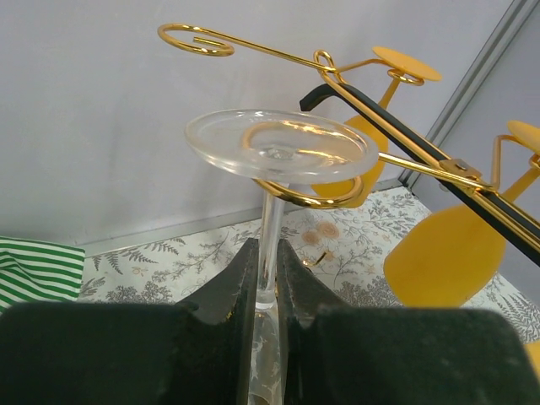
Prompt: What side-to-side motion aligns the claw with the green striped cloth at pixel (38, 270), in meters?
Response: Left 0.243 m.

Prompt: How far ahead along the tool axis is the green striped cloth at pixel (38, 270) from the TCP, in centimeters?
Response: 8.7 cm.

